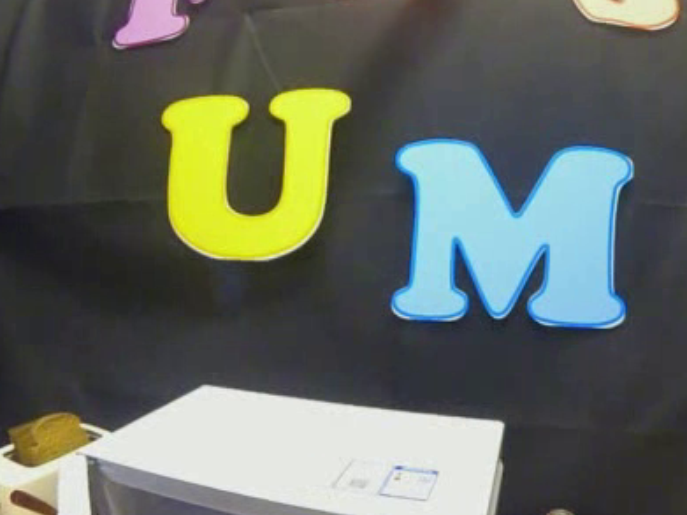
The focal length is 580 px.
[INFO] the spot at (102, 303) to the spot at (136, 134) dist (mm): 342
[INFO] camera depth of the spot at (371, 248) (mm): 828
[INFO] the spot at (102, 303) depth estimate (mm): 950
[INFO] viewer distance to the spot at (461, 79) (mm): 804
[INFO] real distance the spot at (424, 6) to the spot at (338, 101) (mm): 229
